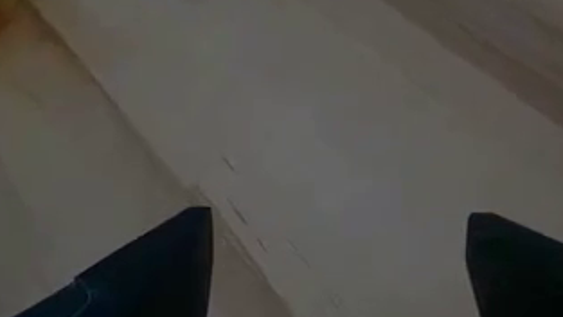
Along the camera's viewing axis, point (412, 101) is 22 cm out.
Between point (53, 51) and point (461, 152), the one that lies farther from the camera is point (53, 51).
The distance from the camera to point (44, 123) is 29 cm.
In this photo, of point (103, 53) and point (446, 45), the more distant one is point (103, 53).
The distance from the camera to point (189, 31) is 27 cm.
